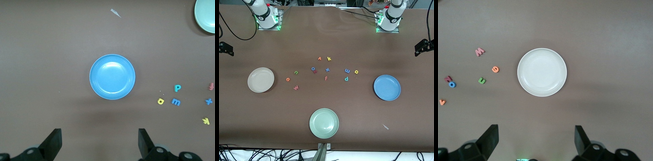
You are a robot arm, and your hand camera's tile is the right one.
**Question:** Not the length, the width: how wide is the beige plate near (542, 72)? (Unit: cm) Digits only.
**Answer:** 20.0

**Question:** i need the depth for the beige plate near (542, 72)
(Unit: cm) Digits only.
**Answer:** 53.9

